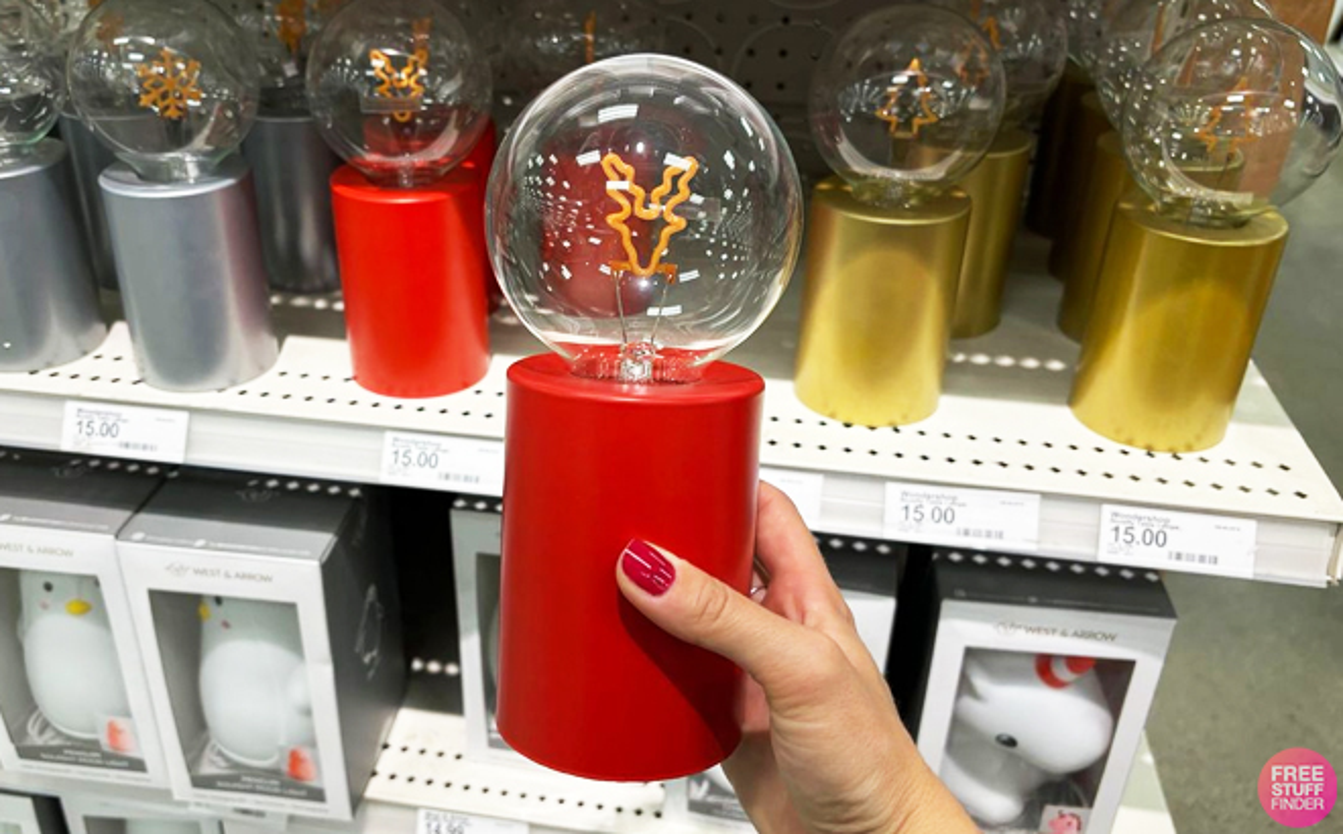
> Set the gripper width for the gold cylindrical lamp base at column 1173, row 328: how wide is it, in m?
about 0.075 m
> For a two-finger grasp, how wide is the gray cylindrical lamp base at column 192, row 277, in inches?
about 2.7 in
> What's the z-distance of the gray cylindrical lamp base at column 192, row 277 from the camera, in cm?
about 83.2 cm
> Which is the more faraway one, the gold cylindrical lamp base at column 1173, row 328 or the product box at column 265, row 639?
the product box
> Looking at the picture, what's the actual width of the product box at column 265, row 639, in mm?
about 137 mm
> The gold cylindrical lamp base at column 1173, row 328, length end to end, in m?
about 0.106 m
